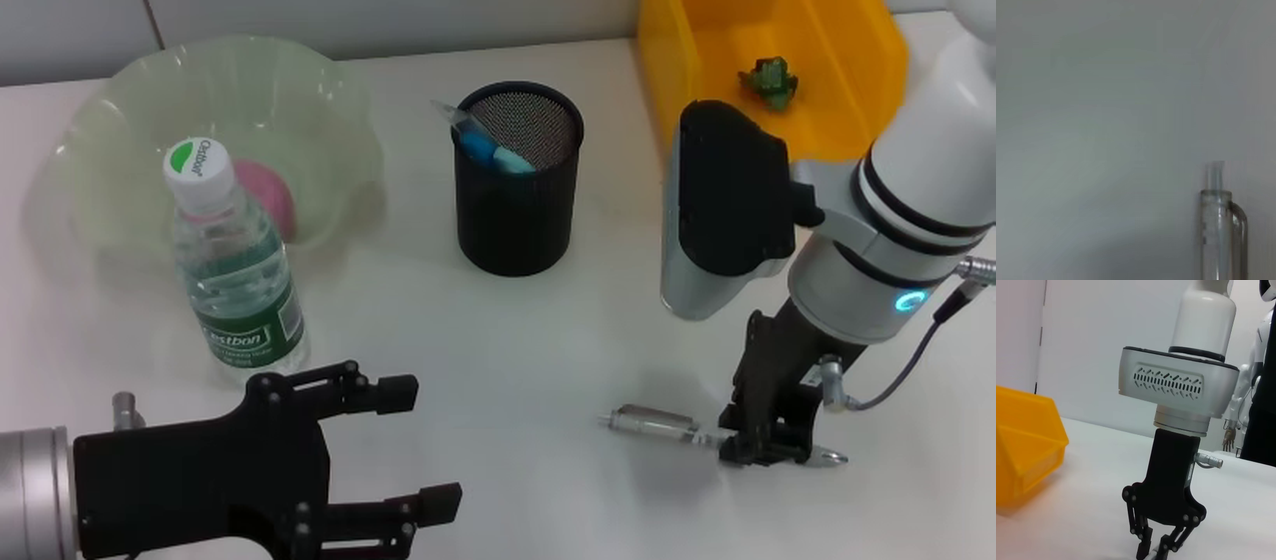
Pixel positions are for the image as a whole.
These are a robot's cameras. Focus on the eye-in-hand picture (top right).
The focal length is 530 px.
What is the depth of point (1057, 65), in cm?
20.2
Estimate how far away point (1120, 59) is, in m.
0.202
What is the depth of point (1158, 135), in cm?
19.6
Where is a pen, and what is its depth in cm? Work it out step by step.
Location: (1221, 266)
Endpoints: (1200, 259), (1248, 259)
Span in pixels = 1248 − 1200 = 48 px
Physical span ≈ 1.7 cm
Depth = focal length × physical span / span in pixels = 530 × 1.7 / 48 = 18.8 cm
